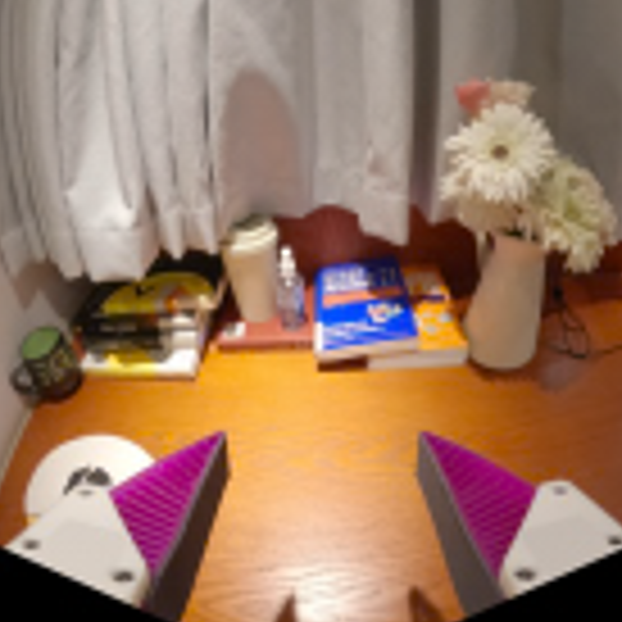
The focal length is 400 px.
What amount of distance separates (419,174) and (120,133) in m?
0.401

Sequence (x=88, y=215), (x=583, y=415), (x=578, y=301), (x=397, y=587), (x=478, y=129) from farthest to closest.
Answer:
(x=578, y=301) > (x=583, y=415) > (x=88, y=215) > (x=478, y=129) > (x=397, y=587)

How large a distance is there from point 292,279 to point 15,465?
537 mm

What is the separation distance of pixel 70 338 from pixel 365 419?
1.830 feet

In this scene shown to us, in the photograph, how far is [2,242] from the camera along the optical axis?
18.28 inches

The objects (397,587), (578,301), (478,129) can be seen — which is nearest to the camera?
(397,587)

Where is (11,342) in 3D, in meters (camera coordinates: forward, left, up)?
(0.502, 0.483, -0.061)

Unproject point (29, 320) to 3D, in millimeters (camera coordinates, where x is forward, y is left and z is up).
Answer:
(554, 481, -24)

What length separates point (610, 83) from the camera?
0.384m

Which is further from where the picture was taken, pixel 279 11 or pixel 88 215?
pixel 88 215

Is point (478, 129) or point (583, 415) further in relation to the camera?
point (583, 415)

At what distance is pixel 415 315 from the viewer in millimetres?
611

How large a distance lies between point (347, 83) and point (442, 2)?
18.9 cm

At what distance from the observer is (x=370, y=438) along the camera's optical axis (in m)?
0.490

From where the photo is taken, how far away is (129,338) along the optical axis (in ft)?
1.955

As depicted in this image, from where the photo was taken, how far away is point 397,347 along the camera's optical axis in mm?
549

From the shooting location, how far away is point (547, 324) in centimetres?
61.7

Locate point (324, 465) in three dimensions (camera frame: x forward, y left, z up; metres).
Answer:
(0.465, -0.016, -0.191)

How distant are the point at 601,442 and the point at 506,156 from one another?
0.407 meters

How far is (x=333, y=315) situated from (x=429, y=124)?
31.4cm

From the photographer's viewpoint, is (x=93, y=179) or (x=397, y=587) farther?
(x=93, y=179)

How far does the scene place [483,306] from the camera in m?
0.533

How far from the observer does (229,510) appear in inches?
16.55
